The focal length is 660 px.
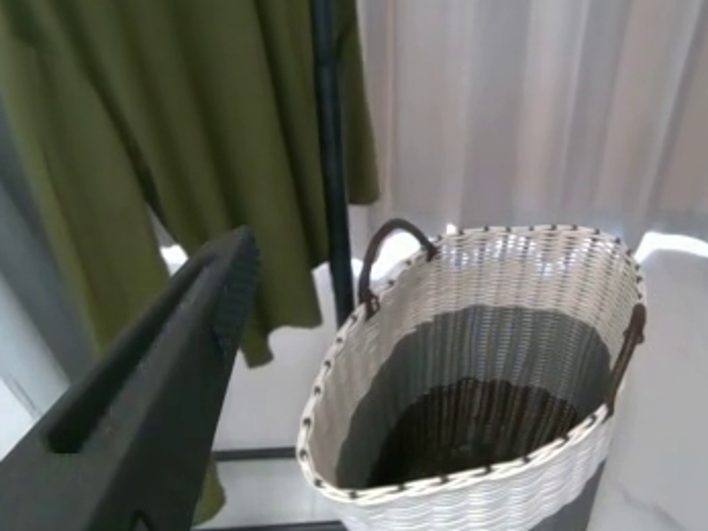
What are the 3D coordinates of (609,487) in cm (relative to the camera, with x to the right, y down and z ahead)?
(43.0, 37.5, 105.8)

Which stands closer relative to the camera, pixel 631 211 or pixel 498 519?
pixel 498 519

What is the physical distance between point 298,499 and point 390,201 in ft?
2.158

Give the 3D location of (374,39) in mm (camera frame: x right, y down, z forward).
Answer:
(42, -418, 1226)

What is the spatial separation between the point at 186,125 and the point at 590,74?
2.984 feet

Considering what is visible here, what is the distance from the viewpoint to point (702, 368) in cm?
124.3

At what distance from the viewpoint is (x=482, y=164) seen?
1.392 m

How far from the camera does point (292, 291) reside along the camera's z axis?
78.0 cm

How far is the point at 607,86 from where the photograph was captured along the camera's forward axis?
126.3cm

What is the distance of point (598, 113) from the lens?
130.0 centimetres

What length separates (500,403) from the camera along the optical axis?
3.556ft

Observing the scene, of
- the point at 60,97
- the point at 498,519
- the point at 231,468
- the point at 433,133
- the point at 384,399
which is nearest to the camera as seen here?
the point at 60,97

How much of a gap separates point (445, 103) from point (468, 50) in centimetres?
11.7

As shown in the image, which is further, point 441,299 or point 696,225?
point 696,225

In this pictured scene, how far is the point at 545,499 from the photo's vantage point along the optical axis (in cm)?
65.7

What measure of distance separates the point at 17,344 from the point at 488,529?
1.560ft

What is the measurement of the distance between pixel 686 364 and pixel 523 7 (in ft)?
2.544

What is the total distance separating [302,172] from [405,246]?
0.218m

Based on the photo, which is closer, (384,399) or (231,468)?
(384,399)

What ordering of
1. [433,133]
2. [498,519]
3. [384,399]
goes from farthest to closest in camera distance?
[433,133]
[384,399]
[498,519]

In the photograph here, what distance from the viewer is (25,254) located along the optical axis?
627mm

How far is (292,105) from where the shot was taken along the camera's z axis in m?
0.679

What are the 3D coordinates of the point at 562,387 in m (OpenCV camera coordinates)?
(0.338, 0.197, 1.031)
